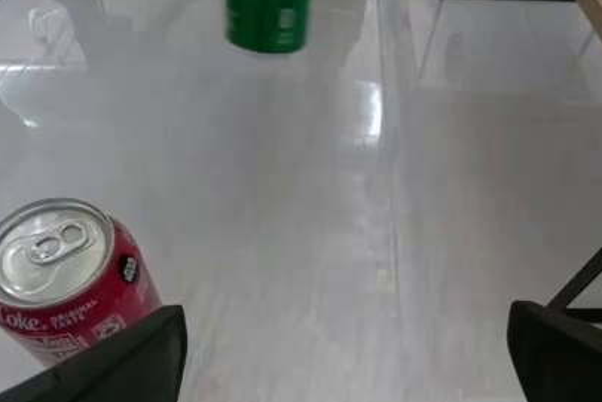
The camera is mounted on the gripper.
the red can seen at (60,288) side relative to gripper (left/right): left
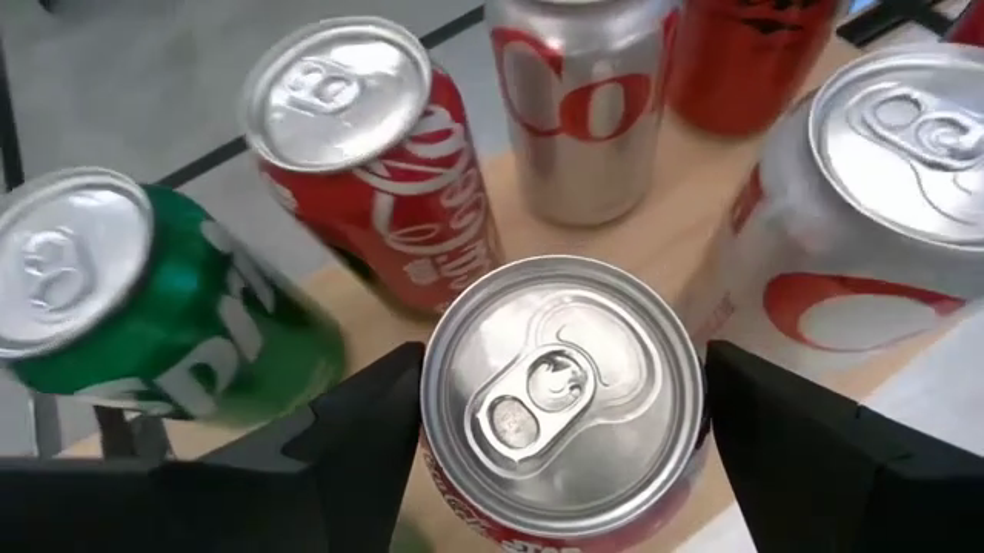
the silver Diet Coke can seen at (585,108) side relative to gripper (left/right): right
